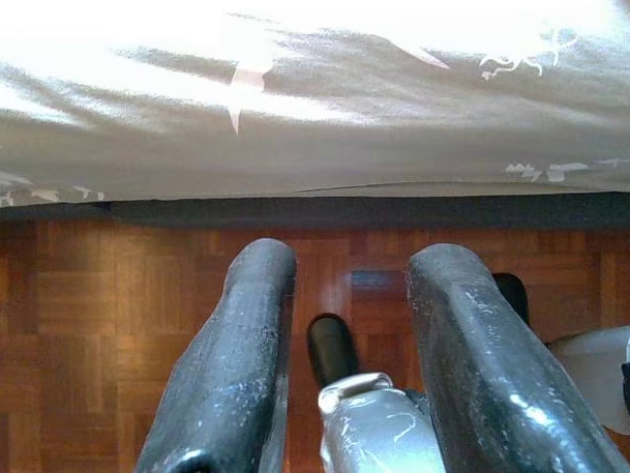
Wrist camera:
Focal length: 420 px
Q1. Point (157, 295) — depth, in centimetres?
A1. 71.3 centimetres

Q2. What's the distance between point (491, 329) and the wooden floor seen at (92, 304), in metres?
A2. 0.784 metres

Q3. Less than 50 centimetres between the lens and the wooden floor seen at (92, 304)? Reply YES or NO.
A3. NO

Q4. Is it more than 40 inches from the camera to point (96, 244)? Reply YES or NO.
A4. NO

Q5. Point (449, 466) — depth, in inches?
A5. 2.9 inches

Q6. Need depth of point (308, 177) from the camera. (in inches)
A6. 13.1 inches

